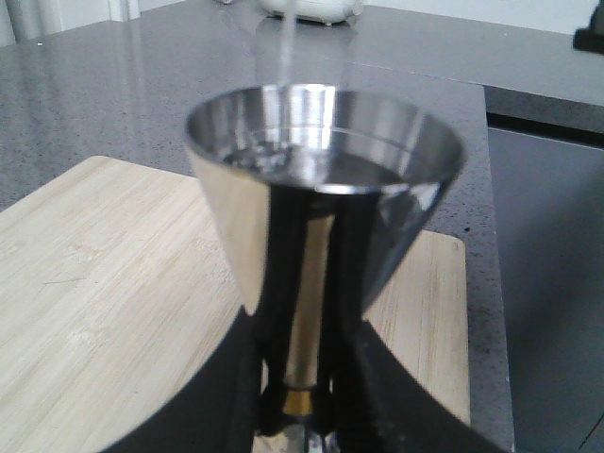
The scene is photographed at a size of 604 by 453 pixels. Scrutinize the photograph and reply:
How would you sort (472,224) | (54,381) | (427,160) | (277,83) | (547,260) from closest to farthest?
(427,160), (54,381), (472,224), (277,83), (547,260)

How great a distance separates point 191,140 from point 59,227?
0.234m

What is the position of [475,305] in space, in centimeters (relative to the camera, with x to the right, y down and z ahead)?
(10.3, 5.8, 27.8)

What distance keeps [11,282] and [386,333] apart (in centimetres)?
19.1

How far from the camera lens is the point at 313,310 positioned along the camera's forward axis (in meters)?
0.077

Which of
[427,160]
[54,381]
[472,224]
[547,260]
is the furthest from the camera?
[547,260]

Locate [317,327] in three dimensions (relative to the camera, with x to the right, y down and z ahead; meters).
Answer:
(0.003, 0.021, 0.081)

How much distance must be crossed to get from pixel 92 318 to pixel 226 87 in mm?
411

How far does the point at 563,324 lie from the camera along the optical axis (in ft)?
2.587

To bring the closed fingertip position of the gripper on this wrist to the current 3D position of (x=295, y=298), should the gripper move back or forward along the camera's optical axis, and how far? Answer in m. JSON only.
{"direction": "back", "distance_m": 0.040}

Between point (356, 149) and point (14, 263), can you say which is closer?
point (356, 149)

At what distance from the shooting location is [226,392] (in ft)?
0.236

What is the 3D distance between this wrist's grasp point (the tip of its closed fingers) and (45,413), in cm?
12.7

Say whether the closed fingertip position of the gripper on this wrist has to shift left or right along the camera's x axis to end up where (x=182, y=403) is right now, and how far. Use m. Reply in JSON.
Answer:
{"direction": "left", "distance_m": 0.017}

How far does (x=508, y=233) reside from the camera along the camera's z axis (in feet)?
2.481

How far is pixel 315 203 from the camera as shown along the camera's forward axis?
6.4 centimetres

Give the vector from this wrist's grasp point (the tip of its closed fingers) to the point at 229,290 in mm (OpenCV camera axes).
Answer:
(-38, 11, 130)

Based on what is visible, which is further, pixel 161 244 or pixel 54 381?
pixel 161 244

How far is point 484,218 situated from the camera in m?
0.363

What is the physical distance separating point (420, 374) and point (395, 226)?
0.164 m

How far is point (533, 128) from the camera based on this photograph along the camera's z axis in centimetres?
69.0

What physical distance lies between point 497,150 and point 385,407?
2.317 feet

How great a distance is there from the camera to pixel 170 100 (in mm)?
523

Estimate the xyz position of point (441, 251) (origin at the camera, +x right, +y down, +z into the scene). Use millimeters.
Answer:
(87, 28, 293)

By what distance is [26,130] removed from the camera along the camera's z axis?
427mm

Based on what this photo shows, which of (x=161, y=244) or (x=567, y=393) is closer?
(x=161, y=244)

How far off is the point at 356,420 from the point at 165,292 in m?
0.188
